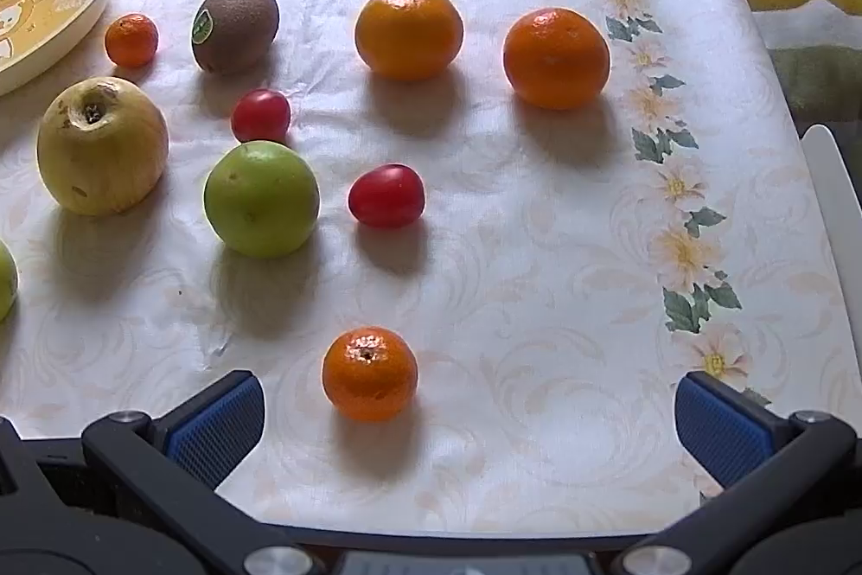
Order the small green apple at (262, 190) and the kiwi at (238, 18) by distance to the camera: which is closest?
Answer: The small green apple is the nearer one.
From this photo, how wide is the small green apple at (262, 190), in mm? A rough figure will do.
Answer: The small green apple at (262, 190): about 51 millimeters.
